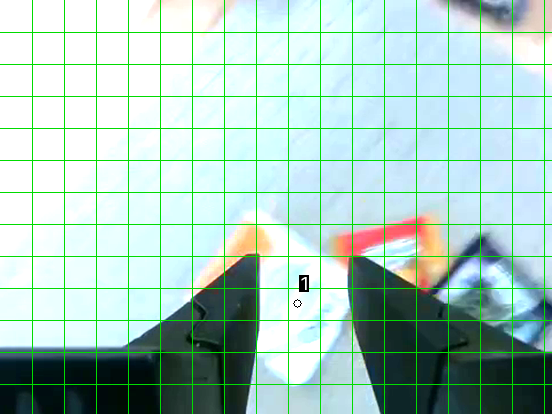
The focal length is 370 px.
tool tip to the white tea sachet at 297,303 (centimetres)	11
